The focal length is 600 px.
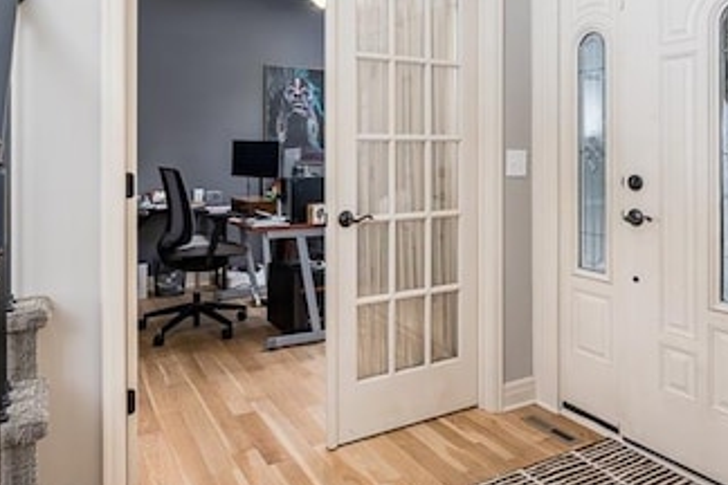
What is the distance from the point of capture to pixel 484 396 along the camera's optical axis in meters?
2.95

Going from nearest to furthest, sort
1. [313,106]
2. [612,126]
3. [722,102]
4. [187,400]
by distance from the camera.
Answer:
1. [722,102]
2. [612,126]
3. [187,400]
4. [313,106]

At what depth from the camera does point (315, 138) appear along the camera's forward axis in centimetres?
650

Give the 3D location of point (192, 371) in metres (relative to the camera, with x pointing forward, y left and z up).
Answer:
(3.52, 0.95, -0.69)

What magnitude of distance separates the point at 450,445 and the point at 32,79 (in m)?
2.08

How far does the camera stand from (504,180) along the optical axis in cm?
281

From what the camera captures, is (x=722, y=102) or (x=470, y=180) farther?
(x=470, y=180)

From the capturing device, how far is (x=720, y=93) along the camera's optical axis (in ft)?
6.83

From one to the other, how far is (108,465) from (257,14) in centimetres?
510

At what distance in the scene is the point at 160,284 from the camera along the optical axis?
217 inches

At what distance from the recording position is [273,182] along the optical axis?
19.5 ft

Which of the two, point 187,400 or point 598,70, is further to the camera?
point 187,400

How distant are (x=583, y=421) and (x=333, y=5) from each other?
2121 mm

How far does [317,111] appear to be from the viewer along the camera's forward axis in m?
6.49

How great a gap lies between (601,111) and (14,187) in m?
2.24

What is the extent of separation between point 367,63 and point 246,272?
152 inches

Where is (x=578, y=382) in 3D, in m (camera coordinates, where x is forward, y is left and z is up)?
(2.82, -0.97, -0.61)

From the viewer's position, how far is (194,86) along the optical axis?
19.4 feet

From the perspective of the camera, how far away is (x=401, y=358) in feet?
9.08

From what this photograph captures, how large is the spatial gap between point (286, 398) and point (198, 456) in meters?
0.64

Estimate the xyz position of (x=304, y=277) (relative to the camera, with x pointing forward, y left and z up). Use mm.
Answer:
(4050, 386, -202)

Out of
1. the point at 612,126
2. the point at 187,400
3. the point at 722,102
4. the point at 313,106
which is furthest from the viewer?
the point at 313,106

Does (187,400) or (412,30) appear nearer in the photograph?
(412,30)
